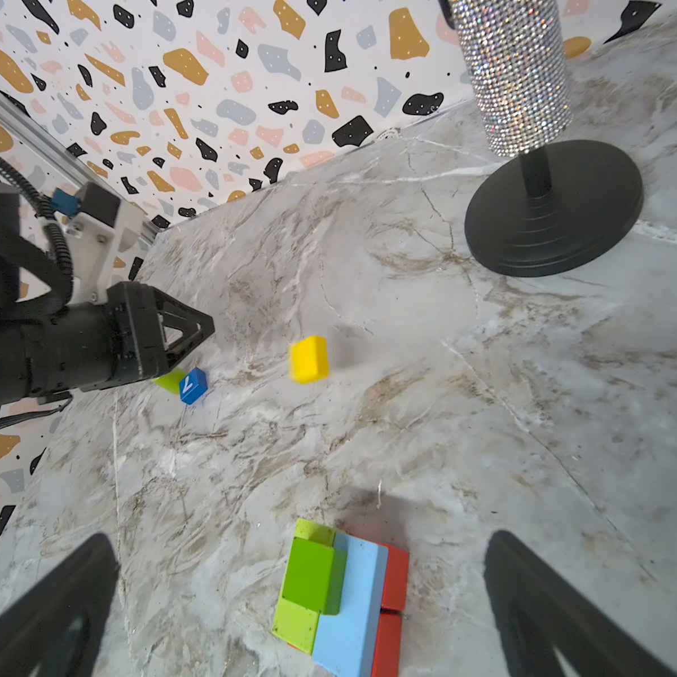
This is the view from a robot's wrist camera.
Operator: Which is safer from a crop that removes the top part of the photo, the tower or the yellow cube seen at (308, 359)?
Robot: the tower
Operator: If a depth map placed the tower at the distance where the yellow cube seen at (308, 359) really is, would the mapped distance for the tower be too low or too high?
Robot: too high
